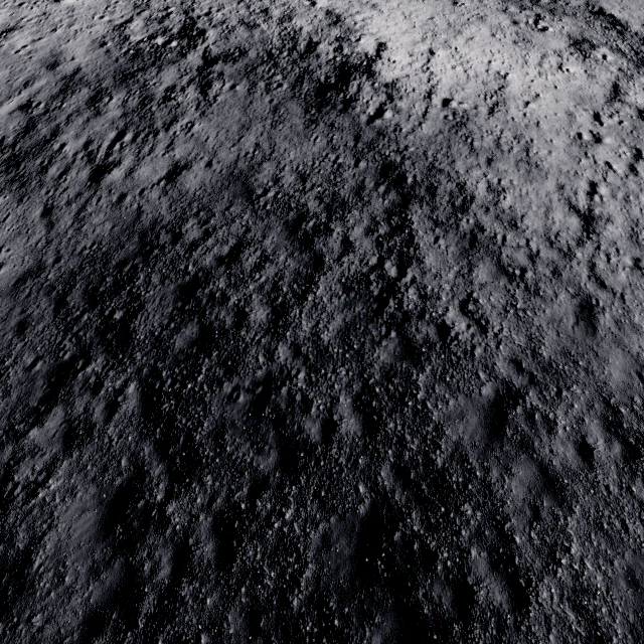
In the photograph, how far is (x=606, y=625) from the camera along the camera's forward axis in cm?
594

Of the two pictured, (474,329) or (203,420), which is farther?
(474,329)

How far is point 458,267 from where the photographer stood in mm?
10055

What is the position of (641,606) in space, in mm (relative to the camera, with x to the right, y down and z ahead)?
(5980, 5321, 6027)

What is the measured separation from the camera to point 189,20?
1855 centimetres

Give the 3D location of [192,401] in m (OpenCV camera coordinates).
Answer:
(-3.44, 2.13, 8.55)

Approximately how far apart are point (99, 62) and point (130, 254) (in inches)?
500

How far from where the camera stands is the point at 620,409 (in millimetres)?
7781

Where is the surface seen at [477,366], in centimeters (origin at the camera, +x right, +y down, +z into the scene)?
(408, 117, 845)

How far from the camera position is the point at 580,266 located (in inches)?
392

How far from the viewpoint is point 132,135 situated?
44.6ft

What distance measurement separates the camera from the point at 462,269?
10016 millimetres

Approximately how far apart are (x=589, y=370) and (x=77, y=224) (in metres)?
16.7

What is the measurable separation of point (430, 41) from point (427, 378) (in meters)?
20.6

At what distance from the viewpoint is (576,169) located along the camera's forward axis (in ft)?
40.9

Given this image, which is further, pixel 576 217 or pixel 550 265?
pixel 576 217

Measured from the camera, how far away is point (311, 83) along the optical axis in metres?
15.4

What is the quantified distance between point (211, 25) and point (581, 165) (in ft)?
66.9

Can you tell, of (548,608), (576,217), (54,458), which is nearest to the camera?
(548,608)

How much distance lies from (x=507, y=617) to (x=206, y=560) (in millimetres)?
6063

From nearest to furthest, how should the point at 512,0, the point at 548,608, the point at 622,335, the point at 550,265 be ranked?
the point at 548,608 → the point at 622,335 → the point at 550,265 → the point at 512,0

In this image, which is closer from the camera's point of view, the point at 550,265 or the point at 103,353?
the point at 103,353

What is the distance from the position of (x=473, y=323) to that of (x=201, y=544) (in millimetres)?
8684
